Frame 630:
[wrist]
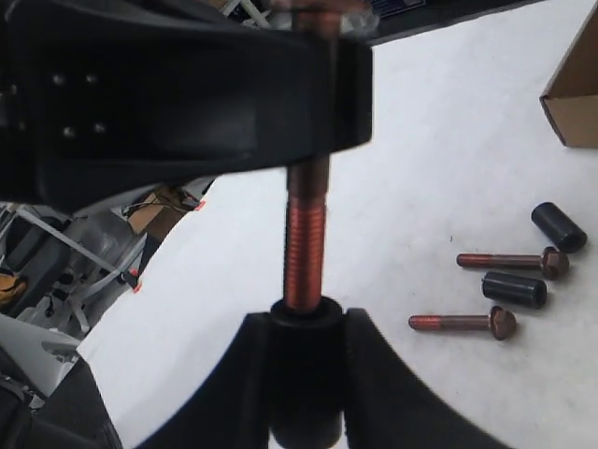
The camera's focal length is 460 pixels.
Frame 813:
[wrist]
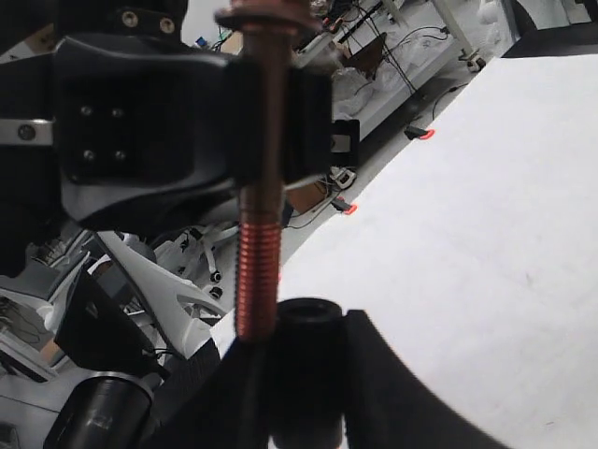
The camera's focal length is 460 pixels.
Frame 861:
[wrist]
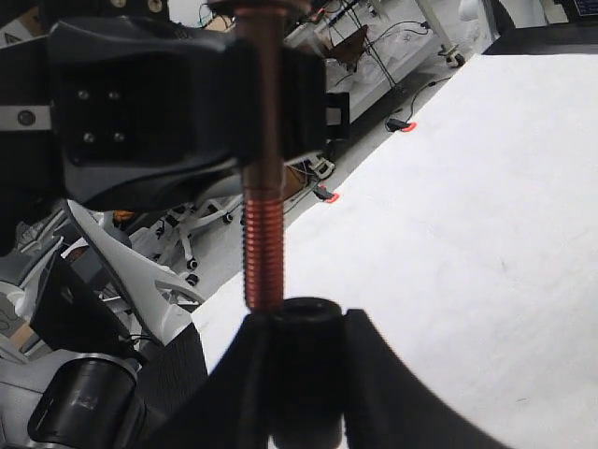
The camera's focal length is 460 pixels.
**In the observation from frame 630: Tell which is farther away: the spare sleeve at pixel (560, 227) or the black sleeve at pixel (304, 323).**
Probably the spare sleeve.

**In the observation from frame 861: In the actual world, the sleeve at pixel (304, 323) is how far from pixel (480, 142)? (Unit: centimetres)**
It comes to 52.2 centimetres.

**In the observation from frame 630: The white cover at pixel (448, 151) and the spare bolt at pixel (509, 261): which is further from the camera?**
The white cover is deeper.

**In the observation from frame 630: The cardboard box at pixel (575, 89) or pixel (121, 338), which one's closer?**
The cardboard box at pixel (575, 89) is the nearer one.

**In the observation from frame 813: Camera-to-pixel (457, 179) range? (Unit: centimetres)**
The camera is 55.2 centimetres from pixel (457, 179).

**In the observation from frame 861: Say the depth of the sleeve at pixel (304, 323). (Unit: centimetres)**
Estimated at 9.7 centimetres.

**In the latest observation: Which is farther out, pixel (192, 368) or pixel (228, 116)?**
The more distant is pixel (192, 368).

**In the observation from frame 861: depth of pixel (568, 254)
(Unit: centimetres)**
Pixel (568, 254) sits about 37.8 centimetres away.

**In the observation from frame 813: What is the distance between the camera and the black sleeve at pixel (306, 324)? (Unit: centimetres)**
Close to 9.6 centimetres.

